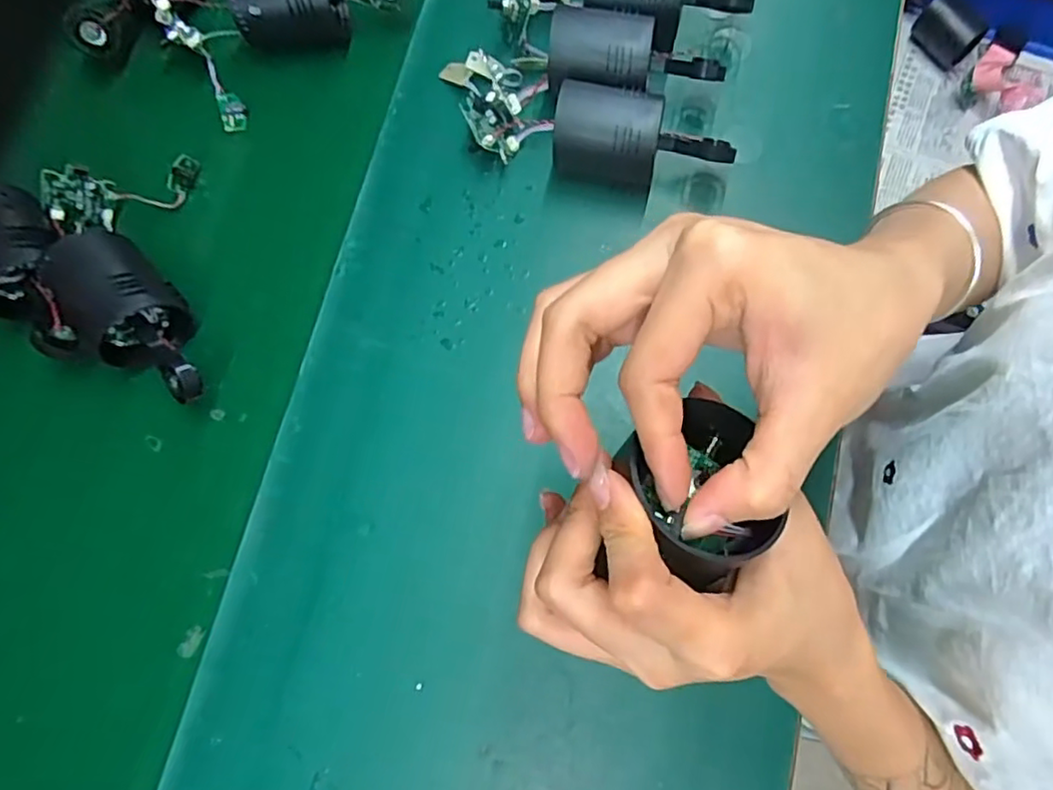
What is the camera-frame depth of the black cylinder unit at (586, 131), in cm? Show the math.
Edges: (439, 79), (735, 154)
Actual size parallel to the image plane: about 20.2 cm
Size in the image = sqrt((735 - 439)^2 + (154 - 79)^2) = 305 px
Focal length: about 630 px
Distance from the camera = focal length * actual size / size in the image = 630 * 20.2 / 305 = 41.7 cm
